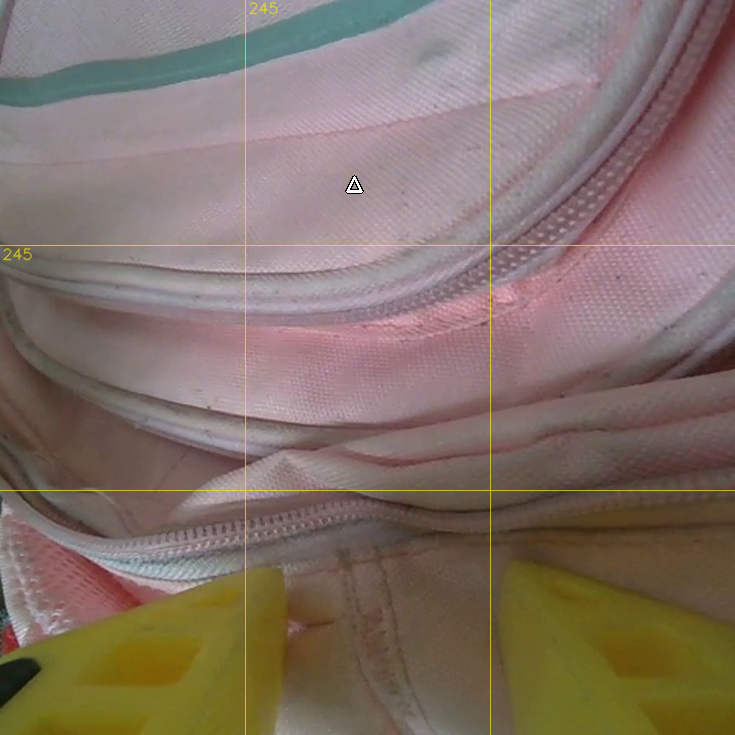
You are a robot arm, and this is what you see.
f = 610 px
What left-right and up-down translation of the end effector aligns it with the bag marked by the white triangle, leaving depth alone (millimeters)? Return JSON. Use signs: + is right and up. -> {"right_mm": -7, "up_mm": 55}
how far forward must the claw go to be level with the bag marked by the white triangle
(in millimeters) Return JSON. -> {"value_mm": 39}
